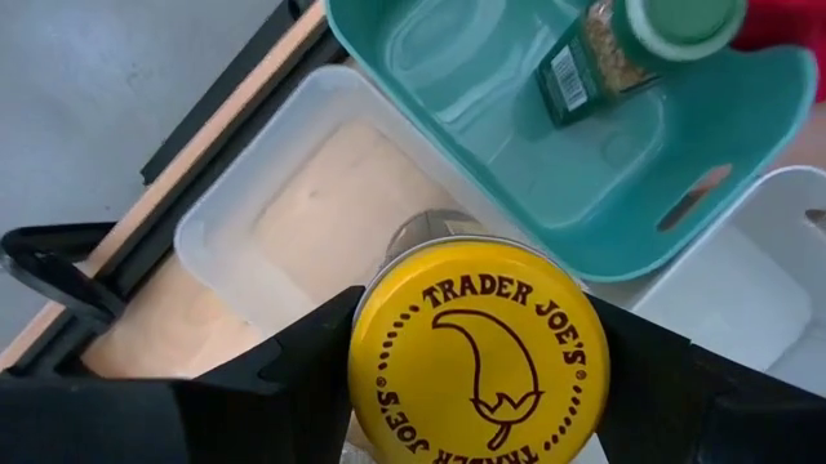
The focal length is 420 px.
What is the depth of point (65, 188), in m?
1.089
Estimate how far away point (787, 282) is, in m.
0.261
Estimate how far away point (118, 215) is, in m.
1.091
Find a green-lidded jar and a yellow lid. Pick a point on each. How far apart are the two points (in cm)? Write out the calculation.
Green-lidded jar: pixel (633, 39), depth ≈ 16.2 cm
Yellow lid: pixel (480, 347), depth ≈ 7.4 cm
Difference in the image plane ≈ 12.1 cm
Depth difference = 16.2 − 7.4 = 8.8 cm
Distance = √(difference in the image plane² + depth difference²) = √(12.1² + 8.8²) = 15.0 cm
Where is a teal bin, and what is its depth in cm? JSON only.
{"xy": [595, 182], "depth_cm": 26.6}
